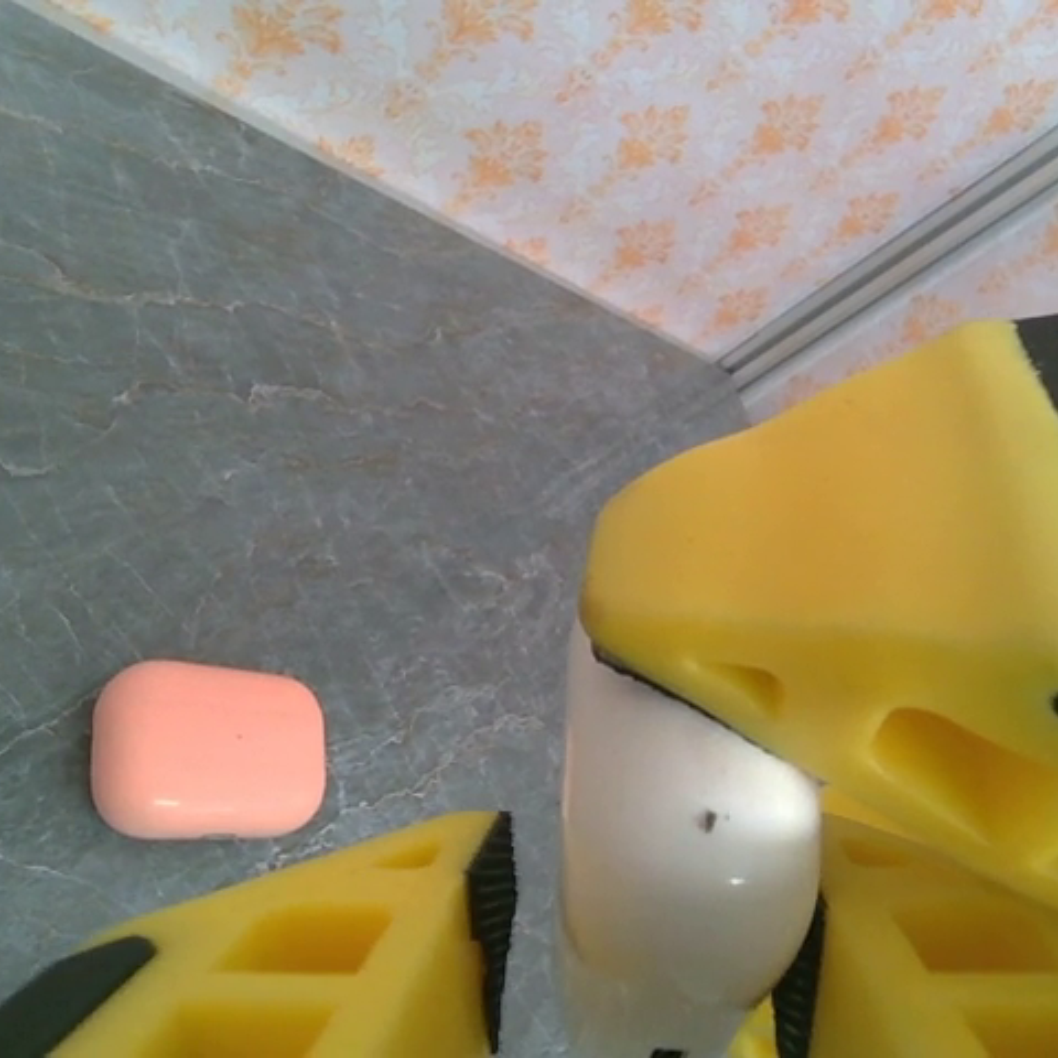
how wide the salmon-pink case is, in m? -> Probably around 0.058 m.
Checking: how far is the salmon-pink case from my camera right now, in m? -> It's roughly 0.217 m from the lens.
